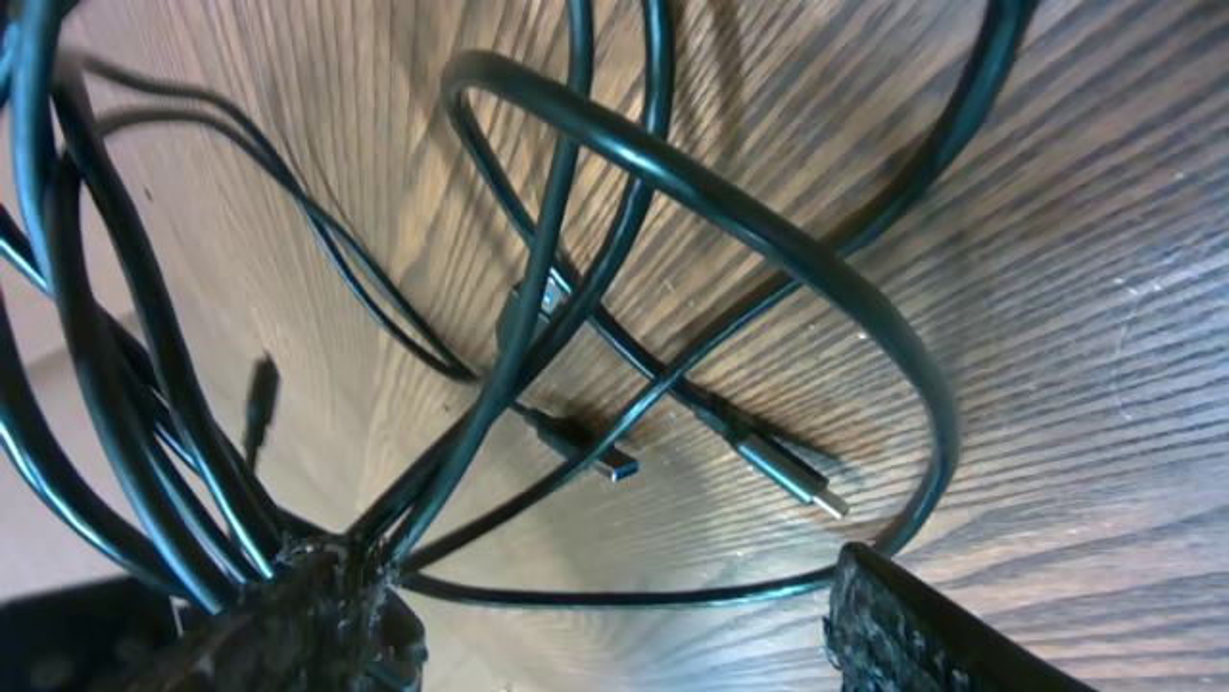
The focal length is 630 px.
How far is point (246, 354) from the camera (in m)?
0.57
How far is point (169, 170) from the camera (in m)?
0.36
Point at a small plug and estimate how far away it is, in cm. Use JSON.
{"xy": [761, 450], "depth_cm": 15.8}
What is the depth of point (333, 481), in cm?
70.9
